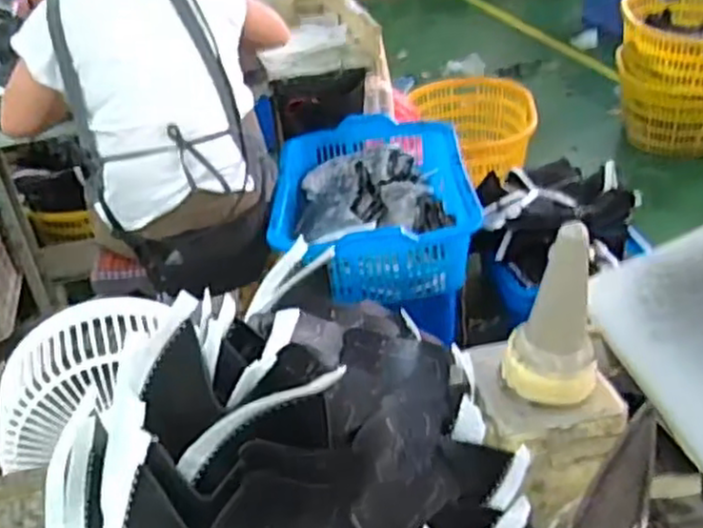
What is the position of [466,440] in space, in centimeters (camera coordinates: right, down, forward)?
(9.0, 13.8, 54.7)

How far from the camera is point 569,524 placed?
51.3 centimetres

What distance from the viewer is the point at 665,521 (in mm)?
539

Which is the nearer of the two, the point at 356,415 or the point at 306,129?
the point at 356,415

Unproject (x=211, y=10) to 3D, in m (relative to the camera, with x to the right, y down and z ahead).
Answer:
(-0.272, -0.493, 1.363)

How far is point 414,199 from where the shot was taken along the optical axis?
139.7cm

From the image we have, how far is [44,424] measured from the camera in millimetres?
669

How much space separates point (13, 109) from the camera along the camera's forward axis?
53.09 inches

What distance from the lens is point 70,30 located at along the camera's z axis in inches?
49.11

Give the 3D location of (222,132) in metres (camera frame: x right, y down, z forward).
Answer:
(-0.235, -0.238, 1.273)

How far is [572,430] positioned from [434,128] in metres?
1.170

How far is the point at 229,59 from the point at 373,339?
947 mm

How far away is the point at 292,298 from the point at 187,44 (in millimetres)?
804

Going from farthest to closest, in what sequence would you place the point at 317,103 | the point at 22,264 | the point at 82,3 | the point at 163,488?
1. the point at 22,264
2. the point at 317,103
3. the point at 82,3
4. the point at 163,488

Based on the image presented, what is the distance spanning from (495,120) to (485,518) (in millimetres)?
2297

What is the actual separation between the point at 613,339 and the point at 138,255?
919 millimetres

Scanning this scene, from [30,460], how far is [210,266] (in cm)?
69.1

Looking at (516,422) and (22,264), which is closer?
(516,422)

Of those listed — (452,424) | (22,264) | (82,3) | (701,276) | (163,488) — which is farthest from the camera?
(22,264)

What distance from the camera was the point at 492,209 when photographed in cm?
184.3

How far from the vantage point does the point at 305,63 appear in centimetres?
177.9

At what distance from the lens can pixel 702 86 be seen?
2605 millimetres

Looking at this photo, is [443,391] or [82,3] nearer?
[443,391]
